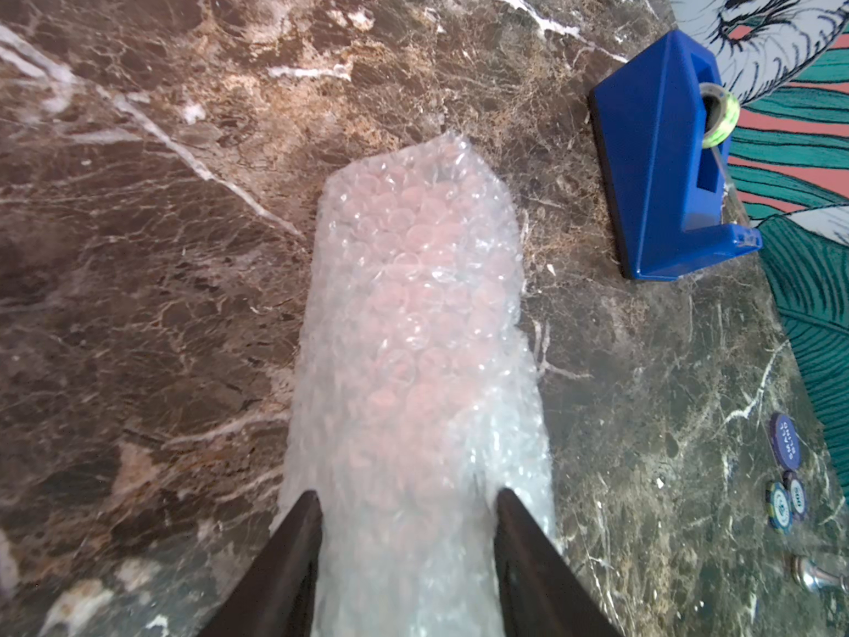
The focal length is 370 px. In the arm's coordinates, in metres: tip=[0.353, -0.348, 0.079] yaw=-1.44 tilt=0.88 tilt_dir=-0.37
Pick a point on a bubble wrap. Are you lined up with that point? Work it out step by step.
Bubble wrap: pixel (401, 576)
Spot straight below the gripper: (405, 509)
Gap right in the image ≈ -0.007 m
Gap up in the image ≈ -0.009 m
Image right, in the arm's axes = (cos(yaw), sin(yaw)) = (cos(-1.44), sin(-1.44)) = (0.130, -0.991)
Image up, in the arm's axes = (-sin(yaw), cos(yaw)) = (0.991, 0.130)
Move = gap right · image right + gap up · image up = -0.007 · (0.130, -0.991) + (-0.009) · (0.991, 0.130) = (-0.010, 0.006) m
New position = tip + move = (0.353, -0.348) + (-0.010, 0.006) = (0.343, -0.342) m
Length of the move = √((-0.010)² + 0.006²) = 0.012 m
Lined up (within 0.02 m)? 0.012 < 0.02, so yes
